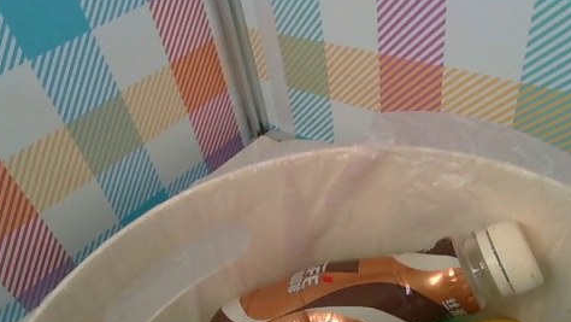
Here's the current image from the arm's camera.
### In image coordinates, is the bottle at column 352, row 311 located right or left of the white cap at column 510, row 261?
left

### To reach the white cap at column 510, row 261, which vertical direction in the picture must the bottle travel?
up

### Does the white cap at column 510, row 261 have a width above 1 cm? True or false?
True

